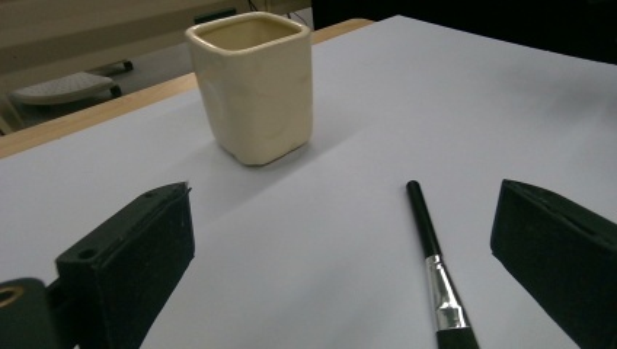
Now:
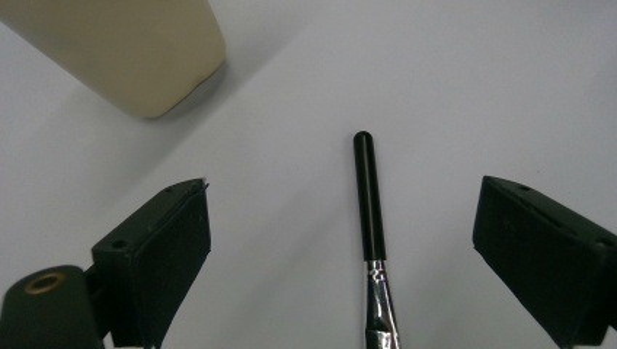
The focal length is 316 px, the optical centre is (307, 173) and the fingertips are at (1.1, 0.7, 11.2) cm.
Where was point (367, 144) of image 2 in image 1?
[416, 187]
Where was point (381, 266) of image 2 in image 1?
[441, 261]
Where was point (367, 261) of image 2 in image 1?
[429, 257]
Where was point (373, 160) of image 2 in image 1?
[423, 195]
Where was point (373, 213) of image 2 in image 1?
[429, 224]
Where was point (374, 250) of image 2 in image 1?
[435, 248]
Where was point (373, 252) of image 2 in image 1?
[434, 249]
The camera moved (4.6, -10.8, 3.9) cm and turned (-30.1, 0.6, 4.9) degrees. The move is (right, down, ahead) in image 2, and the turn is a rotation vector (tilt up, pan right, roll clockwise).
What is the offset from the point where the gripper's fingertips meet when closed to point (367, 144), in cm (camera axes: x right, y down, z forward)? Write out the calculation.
In image 1: (416, 187)
Lens distortion: small
Without the rotation = (416, 187) rotated by (30.1, -0.6, -4.9) degrees = (420, -3)
Disparity in y = -3 - 144 = -147 px
Pixels from centre = -3 - 173 = -176 px
Depth = (focal length × move down - pixels from centre × move ahead) / disparity = (316 × (-10.8) - (-176) × 3.9) / (-147) = (-3412.8 - (-686.4)) / (-147) = -2726.4 / (-147) = 18.5 cm
Right of the camera = (x - centre x) × depth / focal length = (367 - 307) × 18.5 / 316 = 3.5 cm
Down from the camera = (y - centre y) × depth / focal length = (144 - 173) × 18.5 / 316 = -1.7 cm
From the fingertips = (right, down, depth) - fingertips = (3.5, -1.7, 18.5) - (1.1, 0.7, 11.2) = (2.4, -2.4, 7.3) cm
Would closing now pinch that exact spot? no
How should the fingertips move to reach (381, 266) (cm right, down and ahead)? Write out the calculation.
In image 1: (441, 261)
Lens distortion: small
Without the rotation = (441, 261) rotated by (30.1, -0.6, -4.9) degrees = (437, 79)
Disparity in y = 79 - 266 = -187 px
Pixels from centre = 79 - 173 = -94 px
Depth = (focal length × move down - pixels from centre × move ahead) / disparity = (316 × (-10.8) - (-94) × 3.9) / (-187) = (-3412.8 - (-366.6)) / (-187) = -3046.2 / (-187) = 16.3 cm
Right of the camera = (x - centre x) × depth / focal length = (381 - 307) × 16.3 / 316 = 3.8 cm
Down from the camera = (y - centre y) × depth / focal length = (266 - 173) × 16.3 / 316 = 4.8 cm
From the fingertips = (right, down, depth) - fingertips = (3.8, 4.8, 16.3) - (1.1, 0.7, 11.2) = (2.7, 4.1, 5.1) cm
Would closing now pinch that exact spot? no
